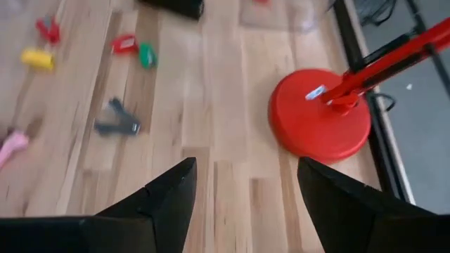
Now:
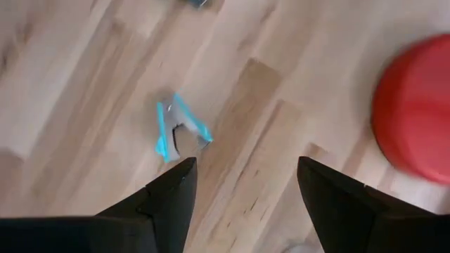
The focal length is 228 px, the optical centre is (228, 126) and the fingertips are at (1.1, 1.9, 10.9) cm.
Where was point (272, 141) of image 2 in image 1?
[224, 192]
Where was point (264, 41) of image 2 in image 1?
[186, 132]
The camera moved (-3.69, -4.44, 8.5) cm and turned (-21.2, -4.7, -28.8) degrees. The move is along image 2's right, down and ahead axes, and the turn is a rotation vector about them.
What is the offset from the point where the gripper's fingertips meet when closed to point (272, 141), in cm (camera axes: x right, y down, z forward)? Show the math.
In image 1: (224, 192)
Lens distortion: small
With the camera's turn undone = (224, 192) rotated by (21.2, 4.7, 28.8) degrees = (232, 104)
Disparity in x = 232 - 272 = -40 px
Pixels from centre = 232 - 228 = 4 px
Depth = (focal length × move right - pixels from centre × move ahead) / disparity = (228 × (-3.69) - 4 × 8.5) / (-40) = (-841.32 - 34) / (-40) = -875.32 / (-40) = 21.9 cm
Right of the camera = (x - centre x) × depth / focal length = (272 - 228) × 21.9 / 228 = 4.2 cm
Down from the camera = (y - centre y) × depth / focal length = (141 - 126) × 21.9 / 228 = 1.4 cm
Offset = (right, down, depth) - fingertips = (4.2, 1.4, 21.9) - (1.1, 1.9, 10.9) = (3.1, -0.5, 11.0) cm
Would the fingertips close on that exact spot? no
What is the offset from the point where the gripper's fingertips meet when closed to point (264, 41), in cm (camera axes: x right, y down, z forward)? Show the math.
In image 1: (186, 132)
Lens distortion: small
With the camera's turn undone = (186, 132) rotated by (21.2, 4.7, 28.8) degrees = (226, 30)
Disparity in x = 226 - 264 = -38 px
Pixels from centre = 226 - 228 = -2 px
Depth = (focal length × move right - pixels from centre × move ahead) / disparity = (228 × (-3.69) - (-2) × 8.5) / (-38) = (-841.32 - (-17)) / (-38) = -824.32 / (-38) = 21.7 cm
Right of the camera = (x - centre x) × depth / focal length = (264 - 228) × 21.7 / 228 = 3.4 cm
Down from the camera = (y - centre y) × depth / focal length = (41 - 126) × 21.7 / 228 = -8.1 cm
Offset = (right, down, depth) - fingertips = (3.4, -8.1, 21.7) - (1.1, 1.9, 10.9) = (2.3, -10.0, 10.8) cm
Would the fingertips close on that exact spot? no
